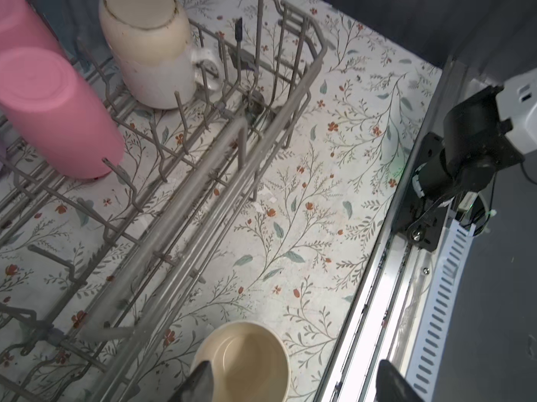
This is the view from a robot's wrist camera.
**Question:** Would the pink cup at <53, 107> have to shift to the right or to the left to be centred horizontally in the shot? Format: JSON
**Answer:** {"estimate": "right"}

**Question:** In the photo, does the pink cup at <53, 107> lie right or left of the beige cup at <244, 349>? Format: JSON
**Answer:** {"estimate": "left"}

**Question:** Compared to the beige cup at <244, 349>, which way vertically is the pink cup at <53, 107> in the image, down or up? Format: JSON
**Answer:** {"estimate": "up"}

